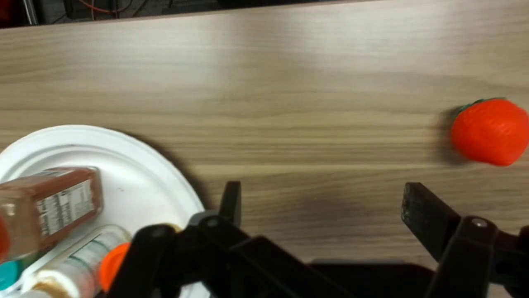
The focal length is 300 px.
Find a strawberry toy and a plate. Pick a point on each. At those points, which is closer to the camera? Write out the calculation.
Strawberry toy: pixel (489, 131), depth ≈ 19.8 cm
Plate: pixel (149, 195), depth ≈ 26.4 cm
Compare the depths: 19.8 < 26.4
Closer: strawberry toy
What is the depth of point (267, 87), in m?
0.24
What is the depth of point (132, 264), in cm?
9.2
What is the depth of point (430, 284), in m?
0.08
